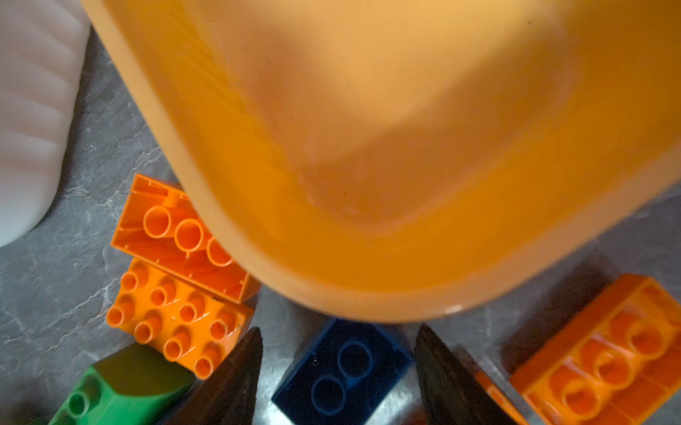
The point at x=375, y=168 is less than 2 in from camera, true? No
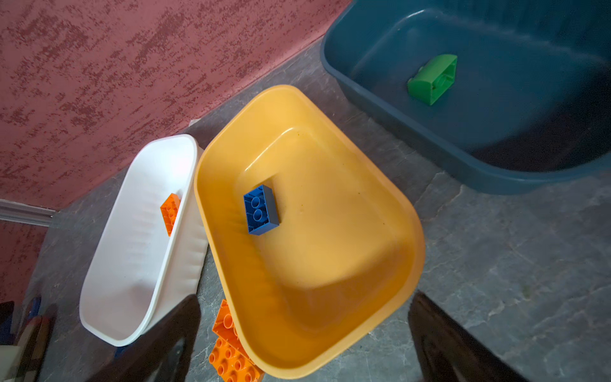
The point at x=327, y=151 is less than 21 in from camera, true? Yes
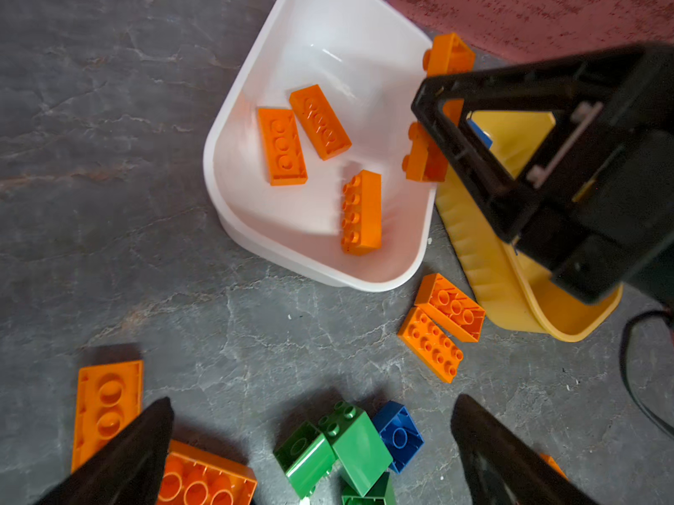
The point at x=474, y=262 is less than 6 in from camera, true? No
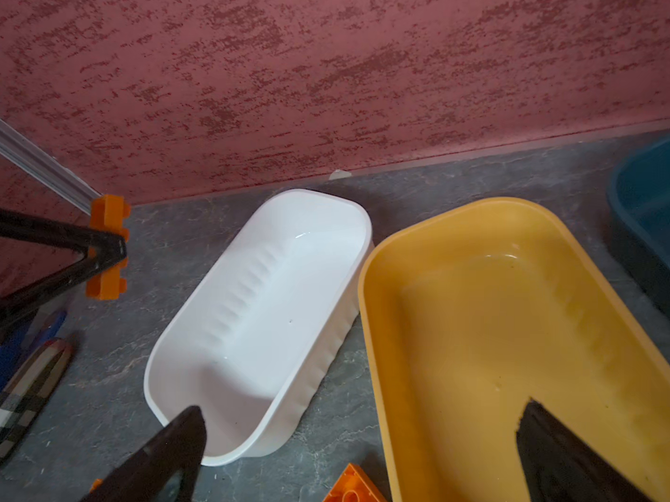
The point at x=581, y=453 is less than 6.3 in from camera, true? Yes
